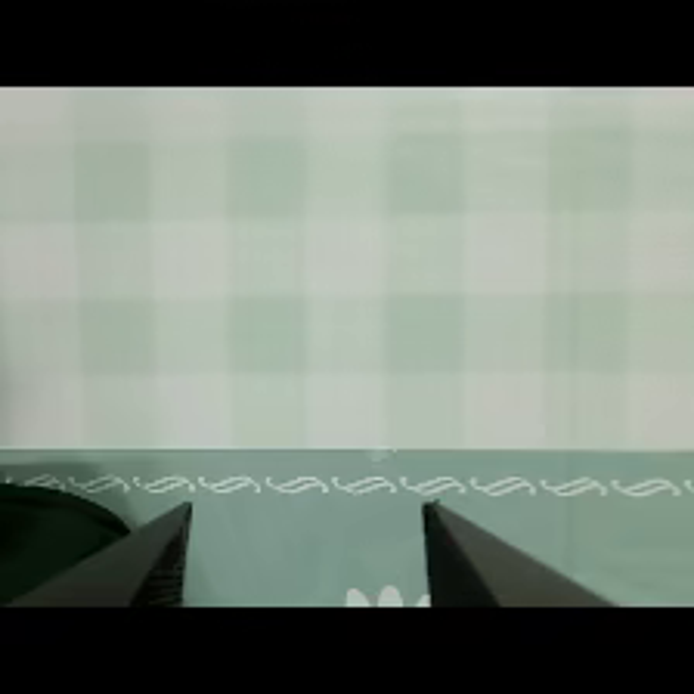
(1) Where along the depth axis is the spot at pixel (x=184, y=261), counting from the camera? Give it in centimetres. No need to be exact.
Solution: 37 centimetres
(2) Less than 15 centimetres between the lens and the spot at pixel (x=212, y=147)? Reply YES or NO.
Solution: NO
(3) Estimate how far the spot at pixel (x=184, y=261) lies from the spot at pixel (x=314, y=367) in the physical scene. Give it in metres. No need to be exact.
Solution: 0.09 metres
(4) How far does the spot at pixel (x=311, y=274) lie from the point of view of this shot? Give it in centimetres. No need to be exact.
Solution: 37 centimetres
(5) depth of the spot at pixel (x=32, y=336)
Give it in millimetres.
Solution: 382 millimetres
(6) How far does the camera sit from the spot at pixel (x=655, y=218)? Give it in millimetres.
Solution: 356 millimetres
